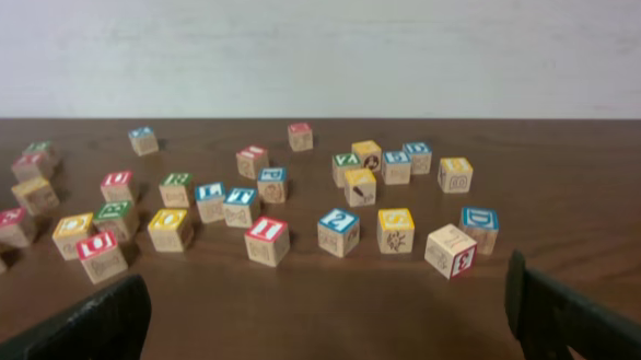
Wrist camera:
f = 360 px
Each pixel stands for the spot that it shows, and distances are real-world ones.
[INFO] point column 274, row 197 / point column 444, row 38 distance: 14.1 inches
[INFO] point column 274, row 197 range from camera: 16.1 inches
[INFO] point column 438, row 35 distance from viewpoint: 20.9 inches
[INFO] more distant of point column 49, row 204 / point column 444, row 38: point column 444, row 38
[INFO] relative depth point column 15, row 8 wrt point column 123, row 294: 19.4 inches
